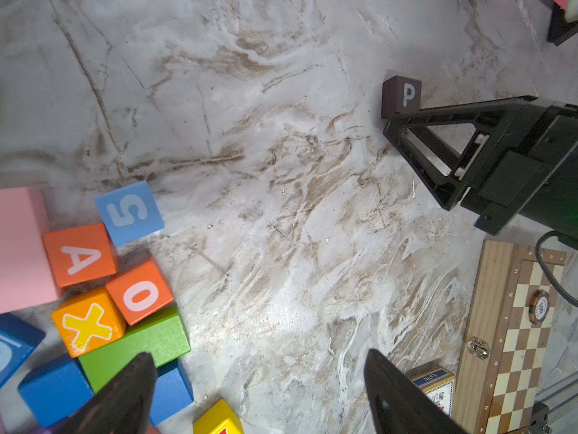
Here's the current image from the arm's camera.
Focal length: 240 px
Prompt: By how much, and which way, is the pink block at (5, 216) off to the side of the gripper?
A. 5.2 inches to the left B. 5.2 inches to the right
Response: A

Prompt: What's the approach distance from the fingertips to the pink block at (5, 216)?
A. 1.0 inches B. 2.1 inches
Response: B

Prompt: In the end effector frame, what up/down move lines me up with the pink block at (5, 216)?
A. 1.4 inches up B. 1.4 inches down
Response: A

